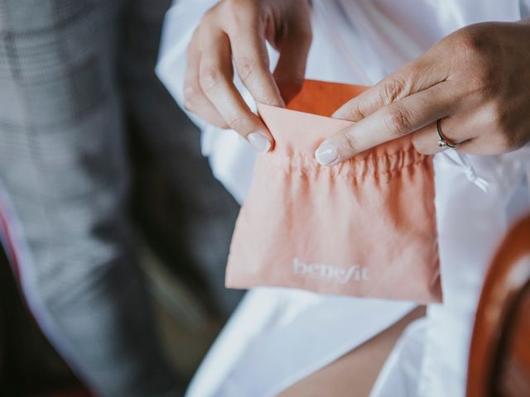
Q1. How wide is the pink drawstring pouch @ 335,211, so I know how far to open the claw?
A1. 10.6 cm

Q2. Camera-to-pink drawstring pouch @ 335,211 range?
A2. 47.4 cm

